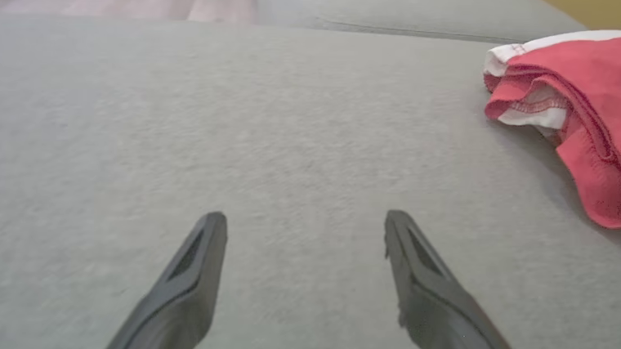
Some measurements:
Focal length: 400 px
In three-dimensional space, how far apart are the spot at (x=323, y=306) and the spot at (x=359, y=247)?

3.3 centimeters

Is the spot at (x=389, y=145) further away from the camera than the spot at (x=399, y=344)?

Yes

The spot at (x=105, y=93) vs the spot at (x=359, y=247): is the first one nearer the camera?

No

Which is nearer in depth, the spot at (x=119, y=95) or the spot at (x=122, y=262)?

The spot at (x=122, y=262)

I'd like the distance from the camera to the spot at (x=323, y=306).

14.7 centimeters

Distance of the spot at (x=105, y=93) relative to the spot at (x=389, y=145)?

17.0 centimeters

